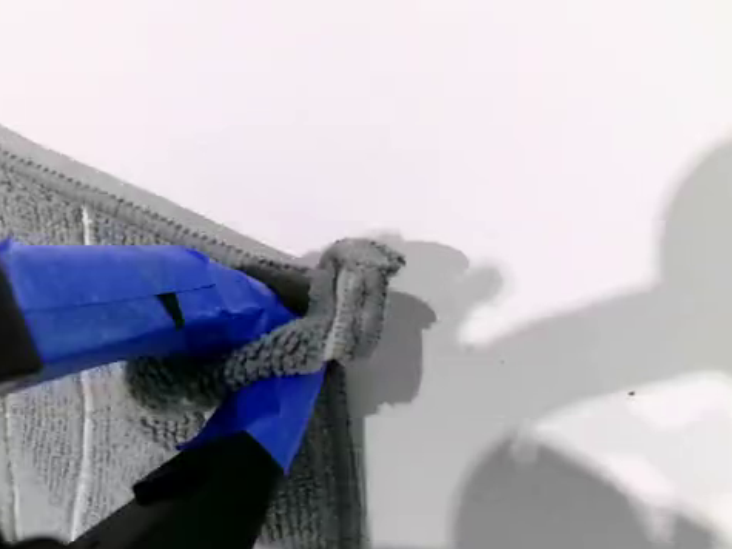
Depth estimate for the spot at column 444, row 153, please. 158 millimetres
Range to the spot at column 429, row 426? 181 millimetres
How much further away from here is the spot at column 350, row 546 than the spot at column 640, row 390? 33 millimetres
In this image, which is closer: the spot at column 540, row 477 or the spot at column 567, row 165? the spot at column 567, row 165
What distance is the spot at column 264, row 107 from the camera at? 168 millimetres
